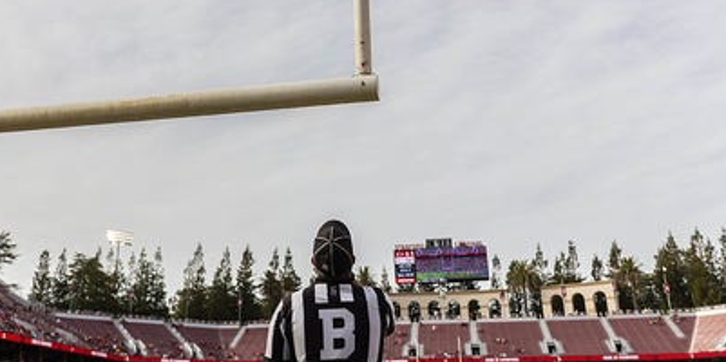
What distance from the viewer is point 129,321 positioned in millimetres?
70752

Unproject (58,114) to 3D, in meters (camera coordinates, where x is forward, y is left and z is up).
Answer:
(5.24, 2.40, 0.52)

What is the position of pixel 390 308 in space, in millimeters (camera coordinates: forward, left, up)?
(4260, -157, -775)

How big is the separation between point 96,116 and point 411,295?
255ft

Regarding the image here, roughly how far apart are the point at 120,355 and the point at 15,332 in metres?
11.5

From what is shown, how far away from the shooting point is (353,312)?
4072 mm

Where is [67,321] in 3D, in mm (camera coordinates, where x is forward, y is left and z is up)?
(64044, 28414, -13569)

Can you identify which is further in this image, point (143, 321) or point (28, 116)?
point (143, 321)

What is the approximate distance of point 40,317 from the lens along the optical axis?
5778 cm

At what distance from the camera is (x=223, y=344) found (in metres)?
73.6

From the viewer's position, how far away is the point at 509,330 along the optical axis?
7391cm

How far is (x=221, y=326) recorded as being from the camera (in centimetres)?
7852

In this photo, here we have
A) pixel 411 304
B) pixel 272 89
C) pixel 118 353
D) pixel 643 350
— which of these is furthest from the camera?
pixel 411 304

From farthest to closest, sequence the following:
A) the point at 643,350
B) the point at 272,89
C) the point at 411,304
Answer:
the point at 411,304
the point at 643,350
the point at 272,89

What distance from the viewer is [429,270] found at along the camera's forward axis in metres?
69.3

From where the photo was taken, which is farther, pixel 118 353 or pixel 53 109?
pixel 118 353

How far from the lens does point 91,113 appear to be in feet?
17.0

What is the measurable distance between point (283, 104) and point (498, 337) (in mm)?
70601

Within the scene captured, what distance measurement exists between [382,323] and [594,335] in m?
72.6

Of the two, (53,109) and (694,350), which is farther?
(694,350)

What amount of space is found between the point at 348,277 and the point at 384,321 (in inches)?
13.4

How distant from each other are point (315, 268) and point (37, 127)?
9.02 feet

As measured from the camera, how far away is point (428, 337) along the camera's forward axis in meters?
73.1
